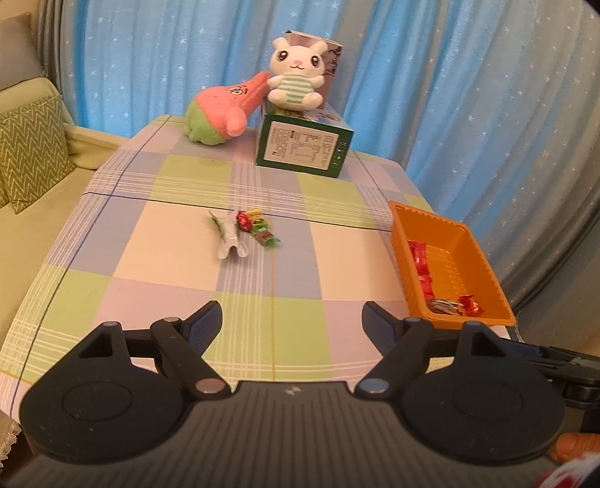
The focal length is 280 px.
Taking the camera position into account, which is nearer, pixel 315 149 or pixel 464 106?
pixel 315 149

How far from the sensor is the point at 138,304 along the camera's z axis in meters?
0.306

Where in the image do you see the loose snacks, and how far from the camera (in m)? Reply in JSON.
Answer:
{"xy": [248, 227], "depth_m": 0.447}

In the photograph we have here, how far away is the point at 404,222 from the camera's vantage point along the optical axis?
21.02 inches

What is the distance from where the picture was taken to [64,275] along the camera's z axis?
292mm

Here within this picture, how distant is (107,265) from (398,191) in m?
0.689

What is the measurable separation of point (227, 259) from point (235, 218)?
7.5cm

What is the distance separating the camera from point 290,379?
0.953 feet

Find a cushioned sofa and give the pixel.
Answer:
(34, 124)

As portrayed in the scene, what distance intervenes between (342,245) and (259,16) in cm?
79.7

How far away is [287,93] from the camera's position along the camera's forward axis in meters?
0.545

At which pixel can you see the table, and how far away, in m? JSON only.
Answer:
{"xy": [169, 244], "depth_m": 0.391}

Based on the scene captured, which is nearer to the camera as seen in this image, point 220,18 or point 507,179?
point 220,18

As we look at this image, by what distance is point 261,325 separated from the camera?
13.22 inches

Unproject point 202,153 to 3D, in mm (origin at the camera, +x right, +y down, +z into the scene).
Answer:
(-208, -194, 605)

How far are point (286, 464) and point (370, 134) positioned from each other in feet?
3.359

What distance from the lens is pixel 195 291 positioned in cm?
34.6

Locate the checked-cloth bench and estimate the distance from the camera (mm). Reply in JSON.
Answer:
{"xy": [188, 244], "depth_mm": 401}

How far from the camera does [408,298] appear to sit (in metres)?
0.403

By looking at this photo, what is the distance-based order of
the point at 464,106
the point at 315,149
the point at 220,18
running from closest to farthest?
1. the point at 315,149
2. the point at 220,18
3. the point at 464,106

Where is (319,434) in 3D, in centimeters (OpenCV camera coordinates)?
(0.5, 3.9, 4.5)
